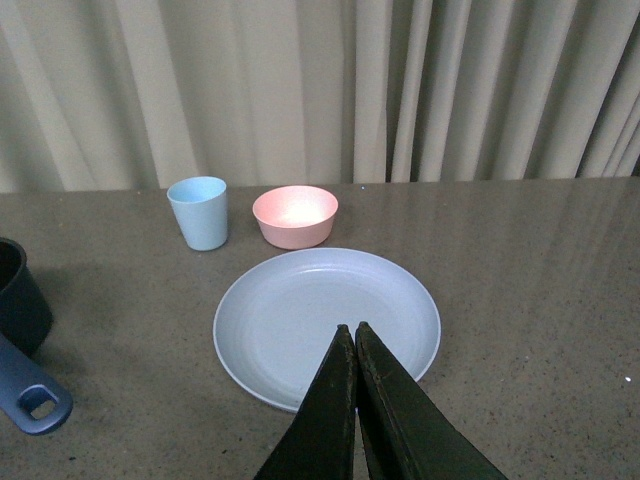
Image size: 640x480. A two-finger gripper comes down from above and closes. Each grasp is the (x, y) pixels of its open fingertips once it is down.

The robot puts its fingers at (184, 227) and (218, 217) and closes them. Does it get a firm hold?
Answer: No

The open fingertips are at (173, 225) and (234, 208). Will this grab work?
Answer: Yes

